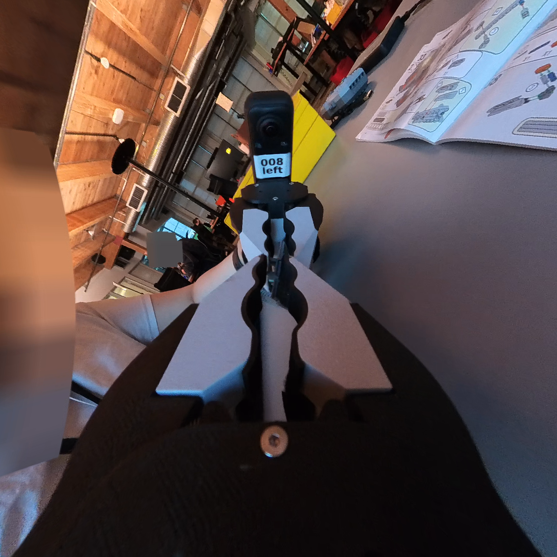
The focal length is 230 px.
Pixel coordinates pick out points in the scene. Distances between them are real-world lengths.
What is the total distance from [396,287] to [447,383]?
0.067 m

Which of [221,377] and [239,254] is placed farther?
[239,254]

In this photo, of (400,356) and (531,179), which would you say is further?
(531,179)

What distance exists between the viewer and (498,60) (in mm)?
170

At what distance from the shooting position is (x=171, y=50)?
14.980 feet

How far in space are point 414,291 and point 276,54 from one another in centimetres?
644.6

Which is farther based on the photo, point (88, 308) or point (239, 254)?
point (88, 308)

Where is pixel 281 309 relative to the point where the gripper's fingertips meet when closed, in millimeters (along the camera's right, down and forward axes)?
(6, 53, 148)

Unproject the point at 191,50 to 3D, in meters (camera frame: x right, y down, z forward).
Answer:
(-1.745, -4.563, 4.679)

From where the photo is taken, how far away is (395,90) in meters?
0.311

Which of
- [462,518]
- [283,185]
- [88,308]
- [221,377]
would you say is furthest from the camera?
[88,308]

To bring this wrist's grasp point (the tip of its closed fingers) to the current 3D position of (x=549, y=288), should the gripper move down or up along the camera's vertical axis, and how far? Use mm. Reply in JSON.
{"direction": "down", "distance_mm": 17}

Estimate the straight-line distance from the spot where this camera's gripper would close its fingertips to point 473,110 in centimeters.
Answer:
17.9

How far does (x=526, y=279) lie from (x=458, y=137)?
0.398 ft

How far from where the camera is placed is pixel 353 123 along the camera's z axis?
0.402 meters

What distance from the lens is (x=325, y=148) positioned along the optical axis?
1.530 ft

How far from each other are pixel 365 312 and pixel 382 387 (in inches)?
1.24

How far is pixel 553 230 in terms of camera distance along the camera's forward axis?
102mm

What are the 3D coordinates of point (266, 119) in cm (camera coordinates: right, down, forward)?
(-1.1, -14.4, 21.2)

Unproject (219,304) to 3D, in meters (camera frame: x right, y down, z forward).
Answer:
(-0.024, 0.011, 0.095)

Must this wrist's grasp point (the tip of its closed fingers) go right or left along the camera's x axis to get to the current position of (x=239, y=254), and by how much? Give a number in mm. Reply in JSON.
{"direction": "left", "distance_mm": 57}

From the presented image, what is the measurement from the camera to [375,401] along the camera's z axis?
62mm

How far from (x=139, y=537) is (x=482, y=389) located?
123 mm

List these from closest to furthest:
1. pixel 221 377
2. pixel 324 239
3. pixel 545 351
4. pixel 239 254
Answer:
pixel 221 377 < pixel 545 351 < pixel 324 239 < pixel 239 254

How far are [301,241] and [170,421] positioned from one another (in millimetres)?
153

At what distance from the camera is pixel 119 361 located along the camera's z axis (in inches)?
14.37

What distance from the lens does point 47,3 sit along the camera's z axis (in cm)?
214.2
